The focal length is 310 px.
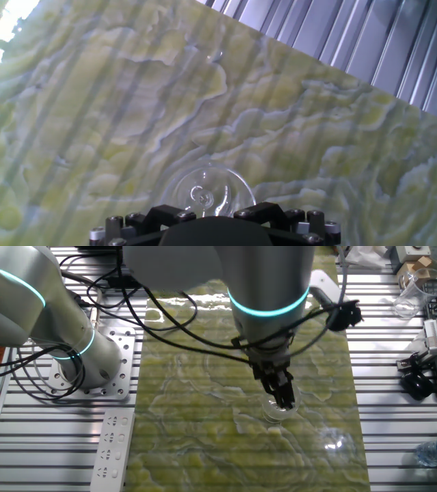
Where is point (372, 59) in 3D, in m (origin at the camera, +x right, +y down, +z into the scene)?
(0.208, -0.084, 0.424)

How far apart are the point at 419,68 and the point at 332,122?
153mm

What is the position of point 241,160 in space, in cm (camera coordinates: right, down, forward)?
(2.7, 5.1, 38.4)

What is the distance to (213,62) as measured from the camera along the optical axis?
39.8cm

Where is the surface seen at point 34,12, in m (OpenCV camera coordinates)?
(-0.231, -0.133, 0.384)

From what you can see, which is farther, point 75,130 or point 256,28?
point 256,28

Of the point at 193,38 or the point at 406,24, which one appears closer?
the point at 193,38

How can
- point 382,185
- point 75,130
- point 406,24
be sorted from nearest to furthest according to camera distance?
point 75,130 → point 382,185 → point 406,24

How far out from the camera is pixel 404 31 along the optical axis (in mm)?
434

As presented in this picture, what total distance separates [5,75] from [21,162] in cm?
10.7

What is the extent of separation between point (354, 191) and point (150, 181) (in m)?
0.257

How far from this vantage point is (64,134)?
0.369m

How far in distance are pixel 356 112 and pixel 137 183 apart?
11.55 inches

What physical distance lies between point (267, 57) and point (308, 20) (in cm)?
7.9

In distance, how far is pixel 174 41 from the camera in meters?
0.396

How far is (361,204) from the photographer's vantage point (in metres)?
0.393

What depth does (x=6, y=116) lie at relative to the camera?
366 millimetres

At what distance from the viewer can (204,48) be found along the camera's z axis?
39.9cm

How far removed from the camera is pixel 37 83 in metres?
0.373

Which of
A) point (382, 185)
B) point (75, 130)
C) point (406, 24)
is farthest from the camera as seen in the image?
point (406, 24)

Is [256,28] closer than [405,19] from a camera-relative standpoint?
Yes

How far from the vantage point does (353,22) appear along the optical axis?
428mm

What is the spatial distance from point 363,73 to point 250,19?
6.68 inches
